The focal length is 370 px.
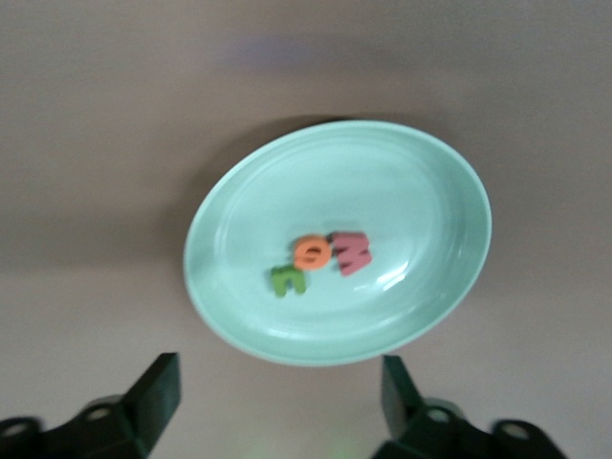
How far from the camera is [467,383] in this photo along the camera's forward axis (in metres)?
0.391

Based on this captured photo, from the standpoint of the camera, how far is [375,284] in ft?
0.928

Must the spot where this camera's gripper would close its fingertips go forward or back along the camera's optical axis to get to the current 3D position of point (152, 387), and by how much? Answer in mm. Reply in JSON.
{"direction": "back", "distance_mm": 39}

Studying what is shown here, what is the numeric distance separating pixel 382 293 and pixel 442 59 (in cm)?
16.7

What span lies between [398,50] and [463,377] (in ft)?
1.089

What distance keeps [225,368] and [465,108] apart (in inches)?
10.89

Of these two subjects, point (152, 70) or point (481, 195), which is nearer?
point (152, 70)

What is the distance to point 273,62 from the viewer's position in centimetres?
18.9

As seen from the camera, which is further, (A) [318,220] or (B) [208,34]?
(A) [318,220]

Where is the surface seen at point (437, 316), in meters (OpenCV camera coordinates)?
(0.099, 0.066, 0.282)

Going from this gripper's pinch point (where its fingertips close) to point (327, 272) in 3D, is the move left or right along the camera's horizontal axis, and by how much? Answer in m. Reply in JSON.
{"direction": "right", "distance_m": 0.025}

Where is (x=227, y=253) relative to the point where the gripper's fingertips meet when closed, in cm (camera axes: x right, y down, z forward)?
(-4.2, -4.5, 7.8)

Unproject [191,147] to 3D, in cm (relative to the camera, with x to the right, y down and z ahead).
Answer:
(-6.6, -4.7, 20.8)

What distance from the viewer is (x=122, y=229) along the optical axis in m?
0.233

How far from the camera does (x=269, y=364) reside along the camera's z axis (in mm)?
329

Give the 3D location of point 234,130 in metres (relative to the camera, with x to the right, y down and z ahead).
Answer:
(-0.041, -0.056, 0.206)

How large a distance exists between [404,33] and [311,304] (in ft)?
0.628

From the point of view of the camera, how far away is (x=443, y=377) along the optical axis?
37.8 cm

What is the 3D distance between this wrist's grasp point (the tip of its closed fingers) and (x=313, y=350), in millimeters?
140

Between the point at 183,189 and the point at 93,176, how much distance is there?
5.0 cm

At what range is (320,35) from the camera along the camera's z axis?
0.605 ft

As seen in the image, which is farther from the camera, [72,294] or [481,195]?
[72,294]

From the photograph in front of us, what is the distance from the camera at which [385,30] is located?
0.186 m

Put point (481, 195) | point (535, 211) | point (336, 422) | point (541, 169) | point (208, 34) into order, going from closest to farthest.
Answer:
point (208, 34), point (481, 195), point (541, 169), point (535, 211), point (336, 422)

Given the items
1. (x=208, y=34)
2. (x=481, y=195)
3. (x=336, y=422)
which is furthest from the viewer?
(x=336, y=422)

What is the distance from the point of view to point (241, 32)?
0.179 meters

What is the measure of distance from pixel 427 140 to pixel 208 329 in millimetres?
215
